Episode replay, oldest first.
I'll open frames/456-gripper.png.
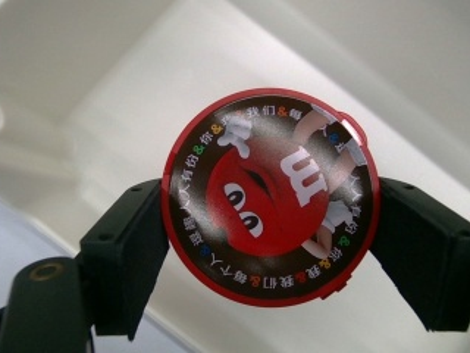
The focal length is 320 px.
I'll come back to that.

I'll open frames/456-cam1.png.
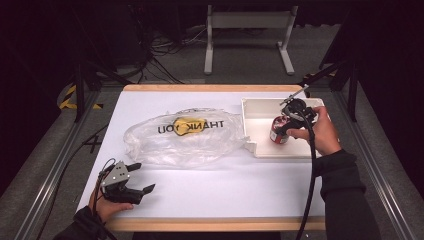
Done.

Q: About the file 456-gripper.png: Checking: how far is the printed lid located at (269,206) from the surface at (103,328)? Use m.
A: 0.049
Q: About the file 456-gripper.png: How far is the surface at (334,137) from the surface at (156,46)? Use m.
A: 0.157
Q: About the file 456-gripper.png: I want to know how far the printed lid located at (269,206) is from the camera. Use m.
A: 0.088
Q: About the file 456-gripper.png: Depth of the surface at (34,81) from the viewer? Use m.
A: 0.151
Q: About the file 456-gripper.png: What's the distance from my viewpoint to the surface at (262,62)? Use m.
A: 0.210
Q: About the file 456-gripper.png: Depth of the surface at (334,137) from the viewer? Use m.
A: 0.087
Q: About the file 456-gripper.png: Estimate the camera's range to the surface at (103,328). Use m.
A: 0.069
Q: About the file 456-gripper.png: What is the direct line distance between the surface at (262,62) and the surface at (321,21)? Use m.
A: 0.046
